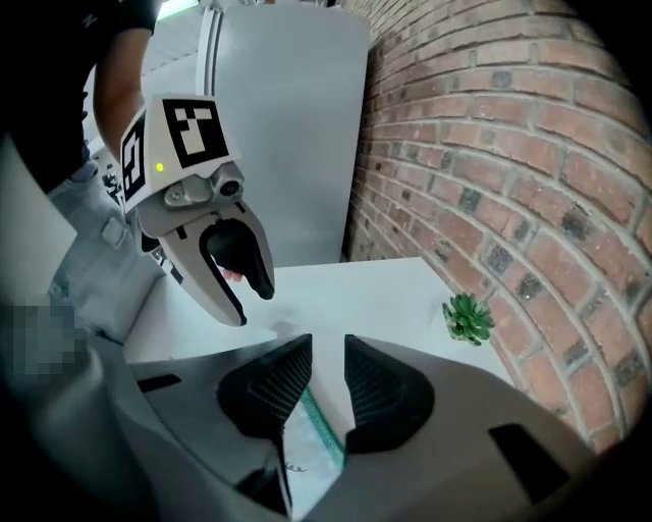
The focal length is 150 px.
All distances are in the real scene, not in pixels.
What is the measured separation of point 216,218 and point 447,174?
0.395m

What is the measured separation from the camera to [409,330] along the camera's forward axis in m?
0.201

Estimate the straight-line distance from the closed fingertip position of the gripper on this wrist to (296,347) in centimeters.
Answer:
2.1

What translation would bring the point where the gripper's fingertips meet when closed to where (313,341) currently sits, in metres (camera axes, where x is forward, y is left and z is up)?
(0.077, 0.013, -0.051)

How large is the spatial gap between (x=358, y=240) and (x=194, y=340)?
2.305 feet

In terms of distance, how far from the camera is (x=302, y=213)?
0.611m

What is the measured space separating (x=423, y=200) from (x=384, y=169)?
0.214 meters

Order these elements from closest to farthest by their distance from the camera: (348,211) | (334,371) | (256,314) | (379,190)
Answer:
(334,371) < (256,314) < (379,190) < (348,211)

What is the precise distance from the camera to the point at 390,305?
0.776 ft

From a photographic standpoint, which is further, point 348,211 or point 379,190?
point 348,211

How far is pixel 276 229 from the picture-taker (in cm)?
63.0

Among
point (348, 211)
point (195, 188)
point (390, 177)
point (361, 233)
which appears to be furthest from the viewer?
point (348, 211)

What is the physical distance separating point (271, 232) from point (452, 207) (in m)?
0.626

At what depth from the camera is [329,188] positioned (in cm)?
56.8

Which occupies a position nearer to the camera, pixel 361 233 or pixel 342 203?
pixel 342 203

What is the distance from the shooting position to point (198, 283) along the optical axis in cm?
9.4

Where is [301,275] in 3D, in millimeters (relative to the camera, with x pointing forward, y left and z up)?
(275, 51, -29)

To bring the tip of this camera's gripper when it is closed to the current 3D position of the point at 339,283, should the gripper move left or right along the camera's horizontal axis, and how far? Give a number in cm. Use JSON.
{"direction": "right", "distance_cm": 2.6}

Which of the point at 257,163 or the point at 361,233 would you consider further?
the point at 361,233

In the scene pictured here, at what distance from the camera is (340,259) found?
3.099 feet

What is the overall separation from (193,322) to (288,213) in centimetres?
50.8

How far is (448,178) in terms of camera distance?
247mm

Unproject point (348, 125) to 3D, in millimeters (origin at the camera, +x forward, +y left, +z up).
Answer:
(435, -69, 466)

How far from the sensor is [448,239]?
27.2 centimetres

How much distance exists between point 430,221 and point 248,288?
40.5cm

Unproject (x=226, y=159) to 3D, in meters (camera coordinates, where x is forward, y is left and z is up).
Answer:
(0.100, 0.084, 0.083)

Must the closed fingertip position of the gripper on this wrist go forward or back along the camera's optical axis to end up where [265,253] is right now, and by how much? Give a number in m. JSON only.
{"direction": "forward", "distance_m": 0.058}
